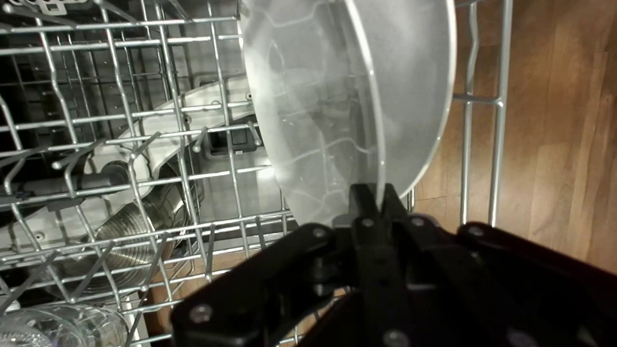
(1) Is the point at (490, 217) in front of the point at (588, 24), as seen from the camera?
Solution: Yep.
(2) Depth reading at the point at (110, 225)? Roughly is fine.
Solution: 14 inches.
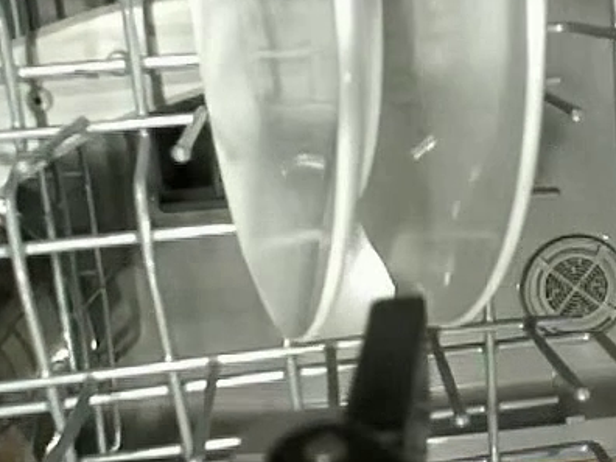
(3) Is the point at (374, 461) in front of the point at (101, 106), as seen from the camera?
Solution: Yep.
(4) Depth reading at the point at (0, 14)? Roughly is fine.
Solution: 16 inches.
